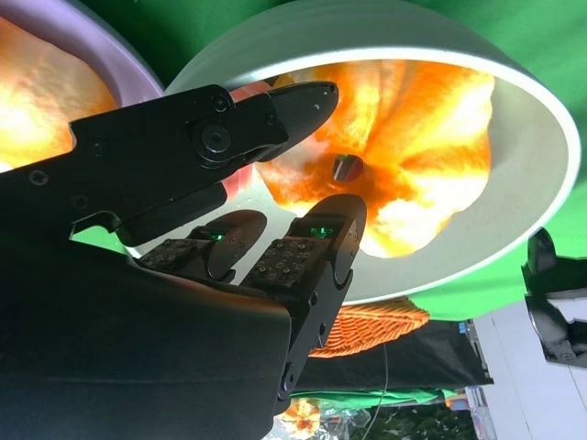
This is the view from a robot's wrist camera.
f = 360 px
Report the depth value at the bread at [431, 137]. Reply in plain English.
The camera sees the bread at [431, 137] at a depth of 14.9cm.
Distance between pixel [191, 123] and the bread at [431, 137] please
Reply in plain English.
Between pixel [191, 123] and the bread at [431, 137], the distance is 10.8cm.
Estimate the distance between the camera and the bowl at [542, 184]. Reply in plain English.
The depth of the bowl at [542, 184] is 16.0cm.
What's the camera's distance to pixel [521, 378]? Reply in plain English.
Along the camera's viewing axis, pixel [521, 378] is 221.8cm out.
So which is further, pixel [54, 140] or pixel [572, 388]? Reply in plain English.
Between pixel [54, 140] and pixel [572, 388], the object deeper in the scene is pixel [572, 388].
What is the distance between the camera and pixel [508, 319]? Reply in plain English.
The distance between the camera and pixel [508, 319] comes out to 239.7cm.
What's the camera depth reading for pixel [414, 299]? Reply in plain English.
From the viewpoint of this photo, pixel [414, 299] is 57.2cm away.
